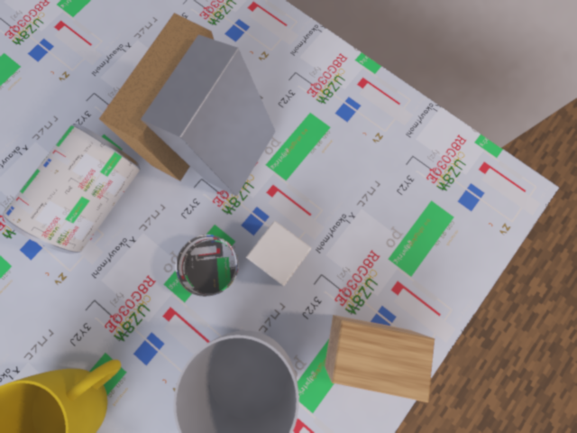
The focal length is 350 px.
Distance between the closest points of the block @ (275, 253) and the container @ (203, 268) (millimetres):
11
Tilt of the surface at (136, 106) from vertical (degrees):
90
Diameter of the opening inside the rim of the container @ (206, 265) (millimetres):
58
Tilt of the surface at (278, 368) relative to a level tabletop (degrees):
0
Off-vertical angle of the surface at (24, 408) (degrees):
9
